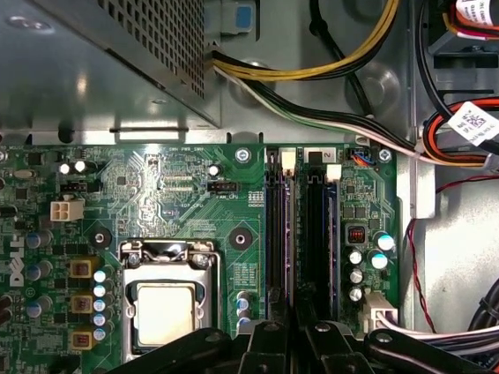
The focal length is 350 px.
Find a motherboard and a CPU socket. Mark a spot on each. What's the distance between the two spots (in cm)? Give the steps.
Motherboard: pixel (124, 248), depth ≈ 18.1 cm
CPU socket: pixel (172, 280), depth ≈ 17.8 cm
Offset in the image plane ≈ 3.0 cm
Depth offset = 18.1 - 17.8 = 0.3 cm
Distance = √(offset in the image plane² + depth offset²) = √(3.0² + 0.3²) = 3.0 cm
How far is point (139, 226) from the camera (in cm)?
18.3
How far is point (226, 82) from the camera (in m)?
0.193
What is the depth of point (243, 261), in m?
0.180
